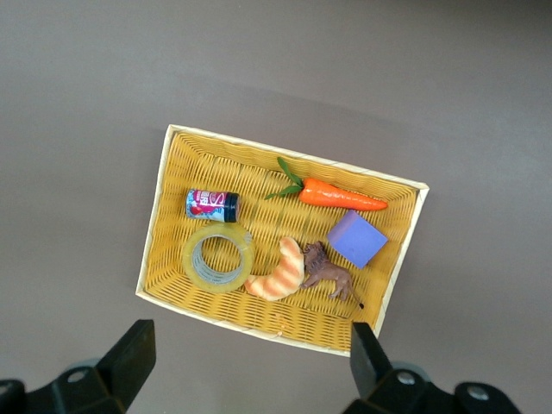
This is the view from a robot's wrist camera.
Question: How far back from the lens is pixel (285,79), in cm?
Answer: 52.9cm

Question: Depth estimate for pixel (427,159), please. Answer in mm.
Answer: 535mm

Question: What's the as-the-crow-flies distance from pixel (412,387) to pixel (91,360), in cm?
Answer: 68.8cm

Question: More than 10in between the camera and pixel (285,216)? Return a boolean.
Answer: true

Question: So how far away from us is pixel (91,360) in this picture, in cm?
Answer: 61.8cm

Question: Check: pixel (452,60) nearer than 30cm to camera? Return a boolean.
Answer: false

